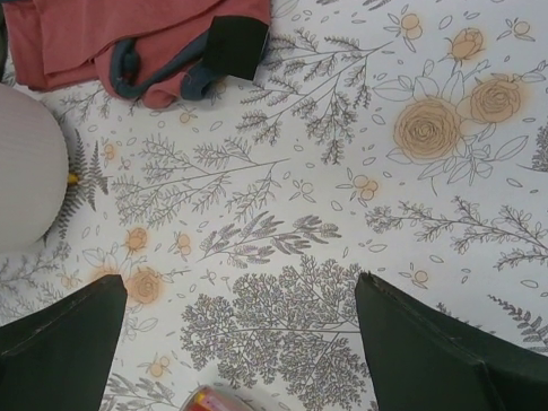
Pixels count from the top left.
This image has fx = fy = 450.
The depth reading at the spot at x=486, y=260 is 271 mm.
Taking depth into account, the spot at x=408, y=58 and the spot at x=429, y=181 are 81 mm apart.
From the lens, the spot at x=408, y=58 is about 295 mm away.
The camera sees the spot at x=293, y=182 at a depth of 316 mm.
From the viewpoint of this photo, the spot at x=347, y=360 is 294 mm away.
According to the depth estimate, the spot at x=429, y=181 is 285 mm from the camera.
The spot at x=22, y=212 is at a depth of 327 mm.
